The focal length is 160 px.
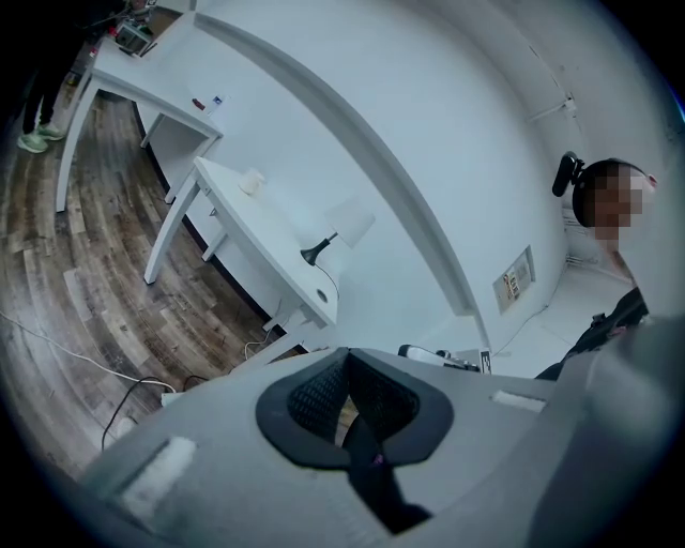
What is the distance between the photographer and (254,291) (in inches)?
45.10

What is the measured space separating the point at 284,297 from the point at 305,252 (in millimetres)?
251

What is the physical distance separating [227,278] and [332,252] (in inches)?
33.33

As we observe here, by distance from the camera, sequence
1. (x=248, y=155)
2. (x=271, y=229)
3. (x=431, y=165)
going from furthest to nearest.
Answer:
(x=248, y=155) → (x=431, y=165) → (x=271, y=229)

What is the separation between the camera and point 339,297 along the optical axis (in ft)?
3.804

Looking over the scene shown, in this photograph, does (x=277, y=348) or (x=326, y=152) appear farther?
(x=326, y=152)

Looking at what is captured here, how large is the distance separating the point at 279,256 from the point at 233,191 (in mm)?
323

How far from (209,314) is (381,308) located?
3.884 ft

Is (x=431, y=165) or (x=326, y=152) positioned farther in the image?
(x=326, y=152)

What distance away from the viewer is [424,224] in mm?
1012

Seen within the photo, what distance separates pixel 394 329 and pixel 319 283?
0.876 m

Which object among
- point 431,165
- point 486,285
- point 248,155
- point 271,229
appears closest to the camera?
point 271,229

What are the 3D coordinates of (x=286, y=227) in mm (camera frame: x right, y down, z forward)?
(-290, -216, 783)

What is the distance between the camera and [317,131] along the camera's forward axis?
2.809 feet

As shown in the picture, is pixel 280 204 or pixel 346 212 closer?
pixel 346 212

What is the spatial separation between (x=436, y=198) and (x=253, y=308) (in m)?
1.493

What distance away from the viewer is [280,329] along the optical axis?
120.7 centimetres

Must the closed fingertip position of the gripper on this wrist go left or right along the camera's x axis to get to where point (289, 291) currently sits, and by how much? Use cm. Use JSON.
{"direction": "left", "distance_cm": 19.2}

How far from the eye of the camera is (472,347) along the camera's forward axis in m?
1.268

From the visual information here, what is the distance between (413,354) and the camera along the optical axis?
17.6 cm

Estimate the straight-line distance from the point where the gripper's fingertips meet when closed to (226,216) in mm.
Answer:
587

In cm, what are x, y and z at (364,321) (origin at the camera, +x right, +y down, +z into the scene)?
(16.2, 40.3, 122.0)

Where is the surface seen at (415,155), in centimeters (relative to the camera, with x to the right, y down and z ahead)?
(41.6, -65.8, 77.5)

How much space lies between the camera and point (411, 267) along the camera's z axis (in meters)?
1.098

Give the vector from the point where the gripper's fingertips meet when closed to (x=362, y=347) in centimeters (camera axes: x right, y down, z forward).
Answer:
(15.1, 60.4, 118.2)

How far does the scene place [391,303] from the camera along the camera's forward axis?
3.865 ft

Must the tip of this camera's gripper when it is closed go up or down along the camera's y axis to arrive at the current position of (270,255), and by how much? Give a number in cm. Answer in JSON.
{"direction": "up", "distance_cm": 10.0}
